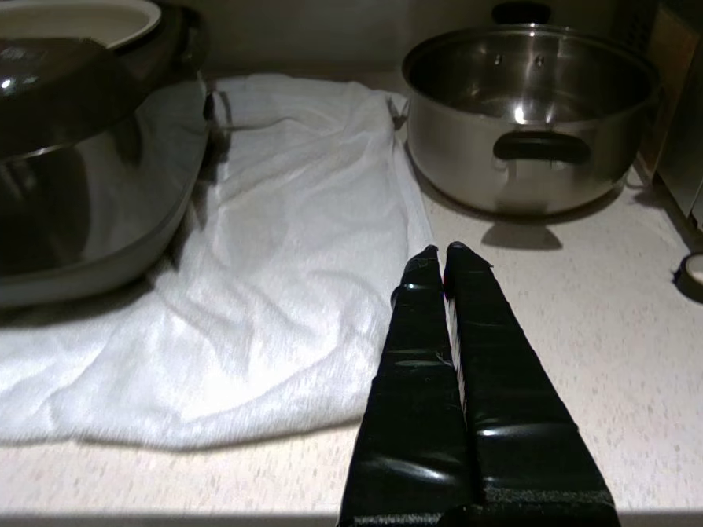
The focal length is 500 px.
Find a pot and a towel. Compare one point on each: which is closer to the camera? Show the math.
Pot: pixel (533, 100), depth ≈ 60.4 cm
Towel: pixel (218, 356), depth ≈ 38.1 cm
Compare the depths: 38.1 < 60.4
Closer: towel
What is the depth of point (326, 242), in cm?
47.7
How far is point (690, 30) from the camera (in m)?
0.457
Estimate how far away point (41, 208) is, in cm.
32.1
